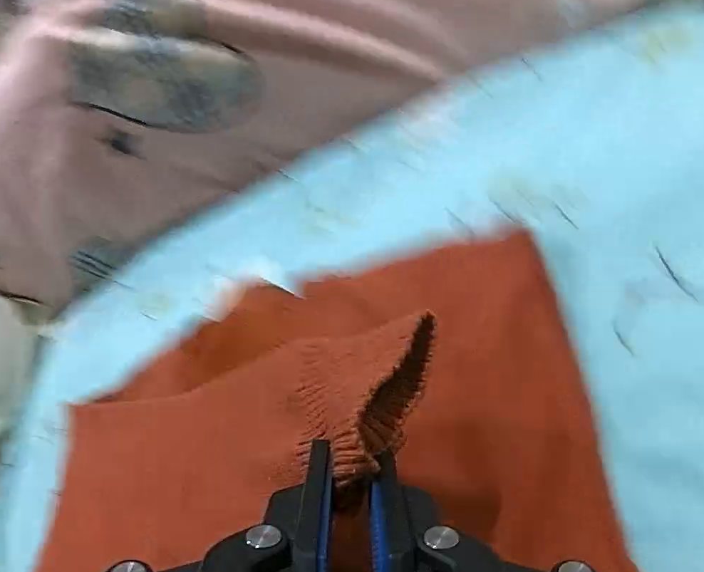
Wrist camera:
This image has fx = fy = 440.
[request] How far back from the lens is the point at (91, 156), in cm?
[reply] 42.5 cm
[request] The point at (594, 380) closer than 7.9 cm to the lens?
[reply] no
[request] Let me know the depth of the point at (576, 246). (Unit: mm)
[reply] 219 mm
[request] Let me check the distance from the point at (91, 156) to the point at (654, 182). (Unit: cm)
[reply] 52.6 cm
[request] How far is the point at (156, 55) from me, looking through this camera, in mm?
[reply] 355 mm
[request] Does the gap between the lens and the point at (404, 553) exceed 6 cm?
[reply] yes
